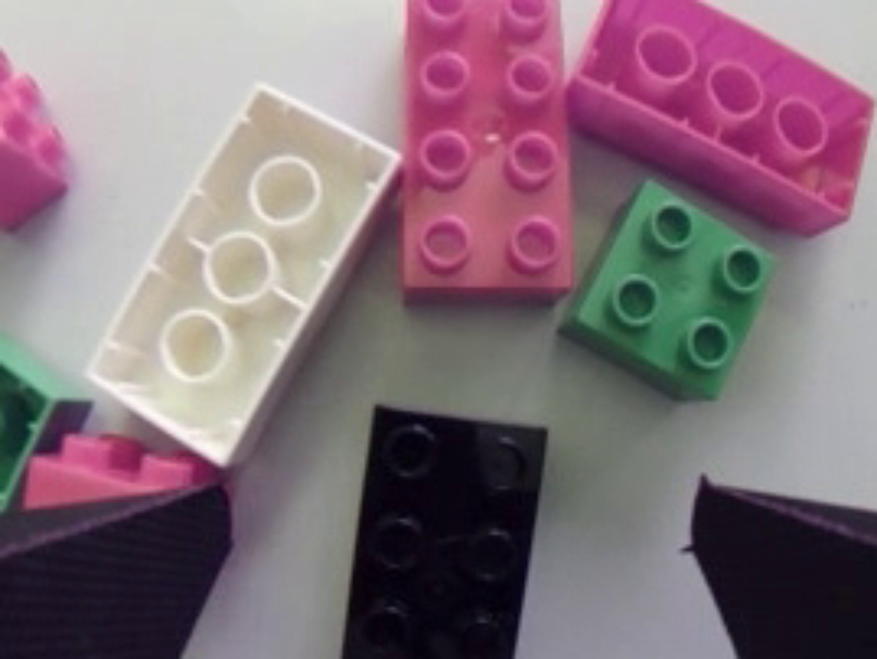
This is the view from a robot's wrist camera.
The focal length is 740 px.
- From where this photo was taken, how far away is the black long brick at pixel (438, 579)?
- Roughly 12.3 cm from the viewpoint.
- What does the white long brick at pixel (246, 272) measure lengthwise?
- 6.3 cm, roughly.
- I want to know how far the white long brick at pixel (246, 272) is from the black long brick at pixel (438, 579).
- Around 6.4 cm.
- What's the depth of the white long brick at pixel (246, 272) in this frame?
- Approximately 13.0 cm.
